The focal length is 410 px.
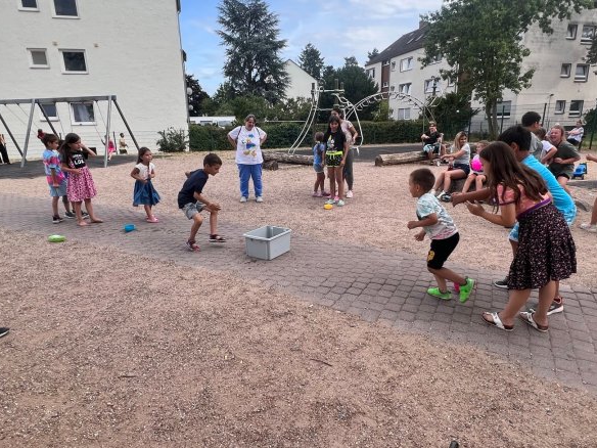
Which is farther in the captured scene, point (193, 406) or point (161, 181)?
point (161, 181)

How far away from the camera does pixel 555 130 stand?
6.63m

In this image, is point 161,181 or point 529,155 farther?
point 161,181

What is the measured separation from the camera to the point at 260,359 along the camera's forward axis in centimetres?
298

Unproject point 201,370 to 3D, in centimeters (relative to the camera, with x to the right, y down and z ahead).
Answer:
(-68, 103, 286)

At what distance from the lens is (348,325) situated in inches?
134

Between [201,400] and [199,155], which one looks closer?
[201,400]

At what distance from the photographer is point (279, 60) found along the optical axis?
41546 mm

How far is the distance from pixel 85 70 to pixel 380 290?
2288 centimetres

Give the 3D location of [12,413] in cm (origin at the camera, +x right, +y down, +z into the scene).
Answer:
(-172, 114, 246)

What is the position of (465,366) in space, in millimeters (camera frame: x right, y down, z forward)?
(1177, 1004, 2851)

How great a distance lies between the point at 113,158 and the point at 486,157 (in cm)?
1945

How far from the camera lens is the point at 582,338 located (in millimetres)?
3192

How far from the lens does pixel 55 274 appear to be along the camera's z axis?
4.81 metres

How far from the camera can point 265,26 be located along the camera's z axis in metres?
41.4

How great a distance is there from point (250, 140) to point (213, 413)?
6368 mm

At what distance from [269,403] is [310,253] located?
9.49ft

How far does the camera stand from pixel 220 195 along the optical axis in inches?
371

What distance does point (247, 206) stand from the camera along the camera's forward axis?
8.38 m

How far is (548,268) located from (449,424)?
1.44m

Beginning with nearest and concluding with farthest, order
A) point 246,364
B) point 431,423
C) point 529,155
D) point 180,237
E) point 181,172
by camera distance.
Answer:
point 431,423 < point 246,364 < point 529,155 < point 180,237 < point 181,172

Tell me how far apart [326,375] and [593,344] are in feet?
6.90

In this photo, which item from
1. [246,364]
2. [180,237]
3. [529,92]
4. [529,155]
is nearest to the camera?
[246,364]
